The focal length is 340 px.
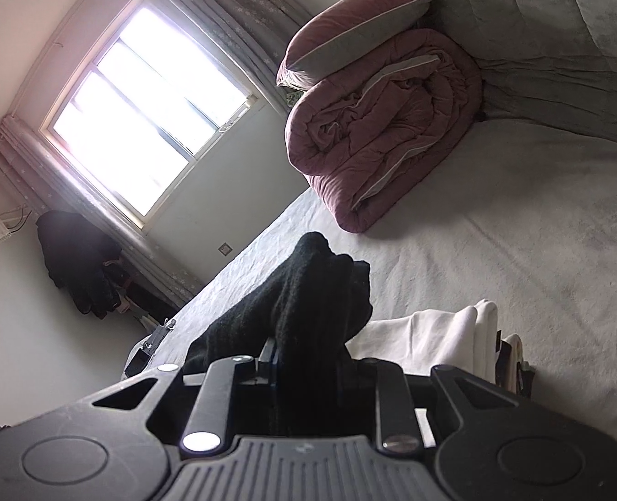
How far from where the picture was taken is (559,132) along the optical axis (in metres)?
0.429

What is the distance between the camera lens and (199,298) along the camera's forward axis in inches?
59.45

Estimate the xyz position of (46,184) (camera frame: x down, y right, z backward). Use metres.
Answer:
(-0.568, -2.166, -2.167)

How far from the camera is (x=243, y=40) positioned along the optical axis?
6.144 ft

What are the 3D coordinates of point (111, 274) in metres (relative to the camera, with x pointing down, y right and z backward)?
(0.171, -1.513, -2.305)

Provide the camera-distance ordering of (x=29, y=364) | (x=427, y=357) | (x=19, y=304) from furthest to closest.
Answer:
(x=19, y=304) → (x=29, y=364) → (x=427, y=357)

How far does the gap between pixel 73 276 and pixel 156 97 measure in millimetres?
1501

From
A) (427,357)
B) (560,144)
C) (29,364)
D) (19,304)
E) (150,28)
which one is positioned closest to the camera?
(427,357)

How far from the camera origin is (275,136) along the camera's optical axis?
7.485 feet

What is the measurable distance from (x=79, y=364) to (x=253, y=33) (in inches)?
100.64

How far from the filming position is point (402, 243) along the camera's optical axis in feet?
2.018

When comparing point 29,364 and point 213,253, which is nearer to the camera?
point 29,364

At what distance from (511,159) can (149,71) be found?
8.409 feet

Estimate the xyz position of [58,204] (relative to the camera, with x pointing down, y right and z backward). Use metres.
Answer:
(-0.400, -2.053, -2.241)

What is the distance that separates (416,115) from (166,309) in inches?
100.06

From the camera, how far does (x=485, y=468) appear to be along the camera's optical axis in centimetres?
4.4

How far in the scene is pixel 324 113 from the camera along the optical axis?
71.9 centimetres

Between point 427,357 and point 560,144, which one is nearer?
point 427,357

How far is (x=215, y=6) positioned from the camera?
1754 mm

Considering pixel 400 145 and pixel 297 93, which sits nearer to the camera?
pixel 400 145

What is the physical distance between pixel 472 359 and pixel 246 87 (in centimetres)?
238.1

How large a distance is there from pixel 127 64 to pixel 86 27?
1.709 ft

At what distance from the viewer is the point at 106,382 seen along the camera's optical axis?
6.581 ft
